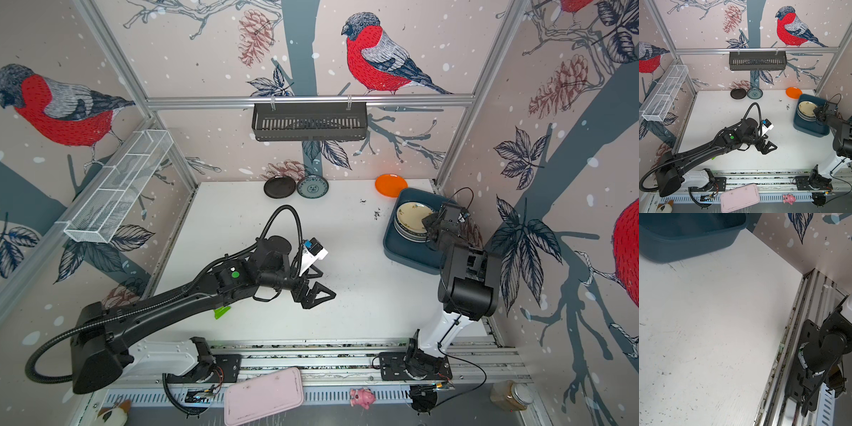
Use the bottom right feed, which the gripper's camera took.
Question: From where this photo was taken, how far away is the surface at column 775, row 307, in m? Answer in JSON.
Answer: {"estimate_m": 0.460}

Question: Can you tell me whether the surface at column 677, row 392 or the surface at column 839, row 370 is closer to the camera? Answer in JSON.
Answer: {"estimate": "surface at column 677, row 392"}

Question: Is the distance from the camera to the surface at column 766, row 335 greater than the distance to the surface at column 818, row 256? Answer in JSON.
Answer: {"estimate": false}

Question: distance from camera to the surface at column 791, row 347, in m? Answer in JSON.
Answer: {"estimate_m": 0.419}

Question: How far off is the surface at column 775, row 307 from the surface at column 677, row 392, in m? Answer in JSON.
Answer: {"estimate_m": 0.276}

